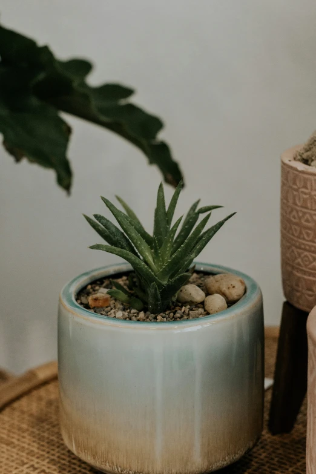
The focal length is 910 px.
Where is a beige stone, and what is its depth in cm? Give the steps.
Location: (226, 286)
Edges: (205, 281), (244, 291)
Apparent span = sqrt((244 - 205)^2 + (291 - 281)^2) = 40 px
Actual span ≈ 2.5 cm
Depth = focal length * actual span / apparent span = 910 * 2.5 / 40 = 56.9 cm
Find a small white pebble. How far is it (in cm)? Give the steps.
Location: (190, 294)
Edges: (178, 293), (204, 295)
Apparent span = sqrt((204 - 178)^2 + (295 - 293)^2) = 26 px
Actual span ≈ 1.7 cm
Depth = focal length * actual span / apparent span = 910 * 1.7 / 26 = 59.5 cm
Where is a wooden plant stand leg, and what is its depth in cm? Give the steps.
Location: (289, 370)
Edges: (282, 432), (295, 307)
Apparent span = sqrt((295 - 282)^2 + (432 - 307)^2) = 126 px
Actual span ≈ 8.7 cm
Depth = focal length * actual span / apparent span = 910 * 8.7 / 126 = 62.8 cm
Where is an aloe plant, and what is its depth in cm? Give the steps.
Location: (155, 249)
Edges: (109, 293), (199, 200)
Apparent span = sqrt((199 - 109)^2 + (293 - 200)^2) = 129 px
Actual span ≈ 8.0 cm
Depth = focal length * actual span / apparent span = 910 * 8.0 / 129 = 56.4 cm
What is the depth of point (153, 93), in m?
0.823
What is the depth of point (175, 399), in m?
0.525
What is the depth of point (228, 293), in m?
0.567
